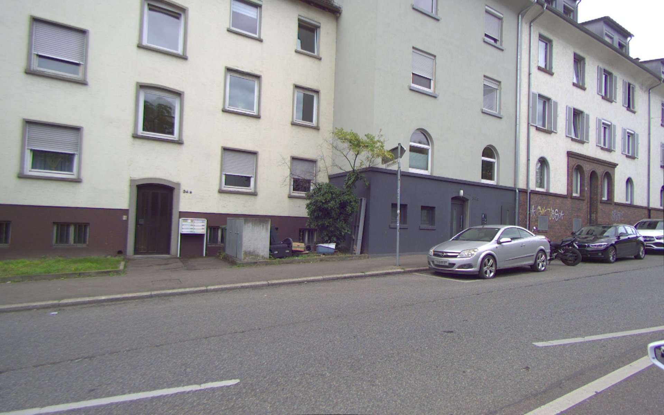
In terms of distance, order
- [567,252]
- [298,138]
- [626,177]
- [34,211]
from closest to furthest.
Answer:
[34,211] < [567,252] < [298,138] < [626,177]

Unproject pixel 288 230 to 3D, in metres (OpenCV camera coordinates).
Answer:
(-1.88, 0.79, 13.99)

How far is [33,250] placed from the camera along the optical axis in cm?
991

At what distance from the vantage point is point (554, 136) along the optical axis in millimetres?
18754

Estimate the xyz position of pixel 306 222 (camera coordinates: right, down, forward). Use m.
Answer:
(-1.00, 0.44, 12.00)

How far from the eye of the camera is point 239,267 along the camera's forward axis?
9.32 m

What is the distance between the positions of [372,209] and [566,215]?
45.0 ft

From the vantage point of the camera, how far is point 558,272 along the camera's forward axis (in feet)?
31.6

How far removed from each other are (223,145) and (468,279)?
9408 millimetres

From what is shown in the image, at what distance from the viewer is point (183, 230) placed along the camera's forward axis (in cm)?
1170

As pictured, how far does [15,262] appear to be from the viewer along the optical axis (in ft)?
28.4

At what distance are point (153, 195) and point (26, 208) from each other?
3.29 m

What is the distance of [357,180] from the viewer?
1290cm

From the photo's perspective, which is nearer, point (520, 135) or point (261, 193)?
point (261, 193)

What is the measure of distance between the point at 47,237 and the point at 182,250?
3717mm

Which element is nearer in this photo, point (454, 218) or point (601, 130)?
point (454, 218)

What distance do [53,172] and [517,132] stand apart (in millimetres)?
19033

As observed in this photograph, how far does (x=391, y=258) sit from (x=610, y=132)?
799 inches

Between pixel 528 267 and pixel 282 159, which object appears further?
pixel 282 159

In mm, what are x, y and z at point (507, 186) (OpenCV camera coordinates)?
(8368, -1082, 16432)

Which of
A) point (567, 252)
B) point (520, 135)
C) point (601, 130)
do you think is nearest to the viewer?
point (567, 252)

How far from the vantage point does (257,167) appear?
1331cm

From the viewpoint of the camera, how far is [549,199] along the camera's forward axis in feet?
60.5
